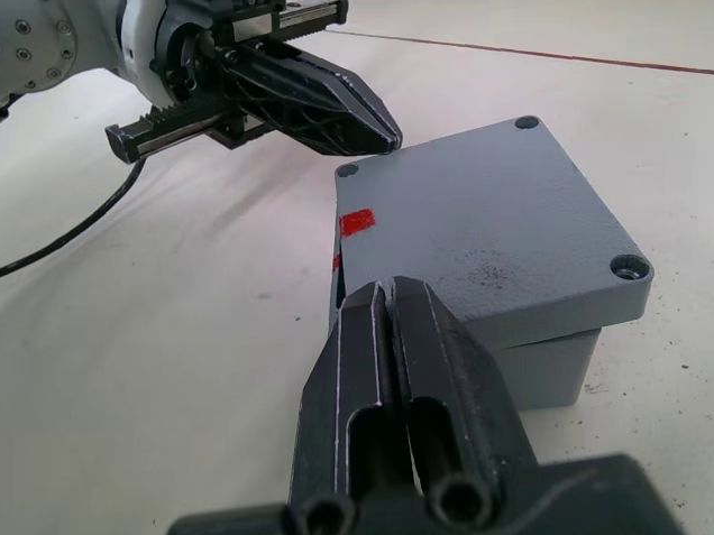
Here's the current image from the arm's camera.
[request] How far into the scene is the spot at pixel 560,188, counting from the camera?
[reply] approx. 0.120 m
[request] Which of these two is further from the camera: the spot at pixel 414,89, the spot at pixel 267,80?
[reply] the spot at pixel 414,89
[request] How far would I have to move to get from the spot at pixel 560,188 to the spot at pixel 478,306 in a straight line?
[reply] approx. 0.046 m
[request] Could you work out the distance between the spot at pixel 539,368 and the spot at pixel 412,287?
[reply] approx. 0.049 m
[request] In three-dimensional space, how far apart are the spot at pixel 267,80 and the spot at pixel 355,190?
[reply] approx. 0.056 m
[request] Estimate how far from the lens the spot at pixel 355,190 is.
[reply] approx. 0.137 m
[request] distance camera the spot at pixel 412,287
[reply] approx. 0.096 m
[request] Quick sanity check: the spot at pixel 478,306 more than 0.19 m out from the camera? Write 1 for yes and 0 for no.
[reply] 0
